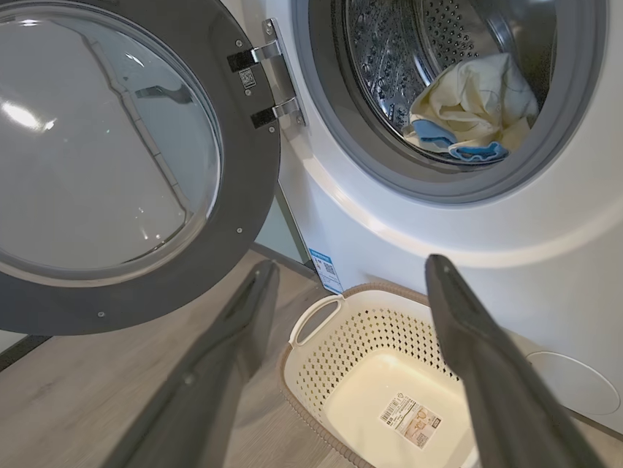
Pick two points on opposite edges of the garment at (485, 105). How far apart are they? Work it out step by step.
Real span ≈ 16.8 cm
Endpoints: (416, 145), (527, 83)
Span in the image = √((527 − 416)² + (145 − 83)²) = 127 px
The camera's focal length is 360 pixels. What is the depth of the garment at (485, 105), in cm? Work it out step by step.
Depth = focal length × real span ÷ span in the image = 360 × 16.8 ÷ 127 = 47.6 cm
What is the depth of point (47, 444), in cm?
66.1
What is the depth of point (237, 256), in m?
0.518
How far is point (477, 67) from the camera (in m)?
0.454
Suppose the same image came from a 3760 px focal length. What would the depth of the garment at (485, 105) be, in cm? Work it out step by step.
Depth = focal length × real span ÷ span in the image = 3760 × 16.8 ÷ 127 = 497.4 cm
